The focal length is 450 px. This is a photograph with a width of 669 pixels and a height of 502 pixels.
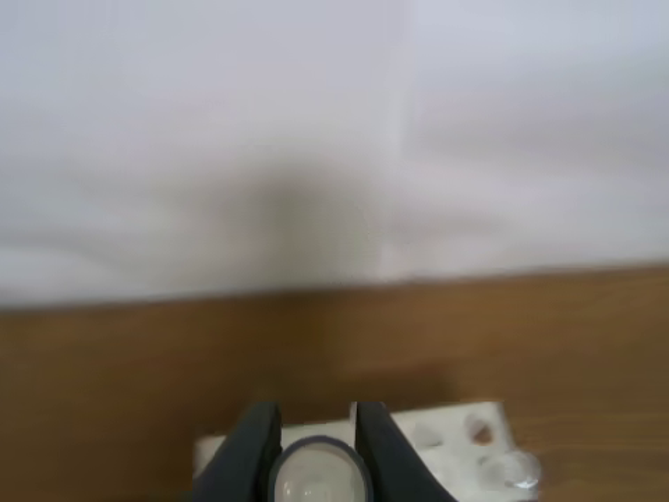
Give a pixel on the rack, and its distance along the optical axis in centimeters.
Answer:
(438, 431), 26.1 centimeters

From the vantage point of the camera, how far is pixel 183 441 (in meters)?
0.35

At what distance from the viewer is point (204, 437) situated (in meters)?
0.35

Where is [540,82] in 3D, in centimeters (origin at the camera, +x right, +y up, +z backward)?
(12.1, 9.9, -26.9)

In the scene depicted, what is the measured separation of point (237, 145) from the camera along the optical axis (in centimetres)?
28.8

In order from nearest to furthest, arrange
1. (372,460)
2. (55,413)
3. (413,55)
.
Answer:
(372,460) → (413,55) → (55,413)

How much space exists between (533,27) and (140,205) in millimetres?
275

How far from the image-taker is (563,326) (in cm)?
40.1

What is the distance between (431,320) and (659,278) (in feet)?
0.73

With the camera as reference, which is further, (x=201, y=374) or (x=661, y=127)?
(x=201, y=374)

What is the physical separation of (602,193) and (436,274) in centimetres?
15.0

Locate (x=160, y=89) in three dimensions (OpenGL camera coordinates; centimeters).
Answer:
(-9.8, 9.1, -25.0)

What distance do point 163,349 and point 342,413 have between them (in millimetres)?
166

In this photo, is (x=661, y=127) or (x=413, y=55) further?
(x=661, y=127)

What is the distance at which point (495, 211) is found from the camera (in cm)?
36.3

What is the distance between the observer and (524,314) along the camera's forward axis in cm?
40.8

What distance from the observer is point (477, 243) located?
397 millimetres

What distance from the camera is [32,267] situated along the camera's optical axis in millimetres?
375

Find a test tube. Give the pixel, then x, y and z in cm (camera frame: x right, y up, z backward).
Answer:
(319, 476), at (-0.2, -3.4, -6.8)
